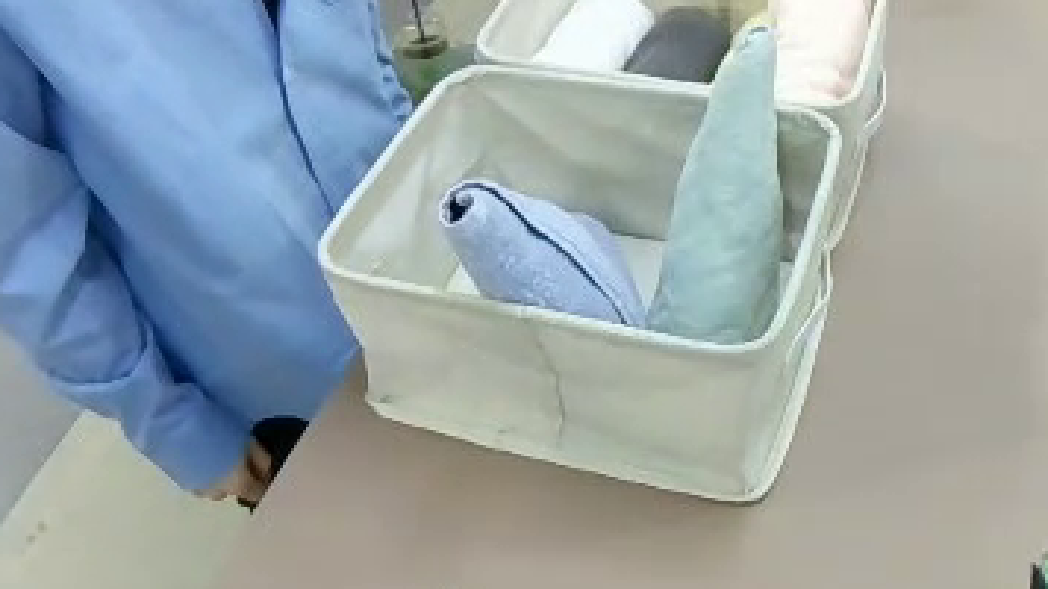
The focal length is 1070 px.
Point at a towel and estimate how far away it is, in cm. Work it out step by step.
Location: (719, 287)
Edge pixels: (683, 173), (781, 195)
Size in pixels = sqrt((781 - 683)^2 + (195 - 173)^2) = 100 px
Real size: about 6.2 cm
Distance = focal length * real size / size in pixels = 1070 * 6.2 / 100 = 66.3 cm
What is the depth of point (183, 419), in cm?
84.8
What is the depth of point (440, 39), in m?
1.768
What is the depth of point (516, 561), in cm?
62.0
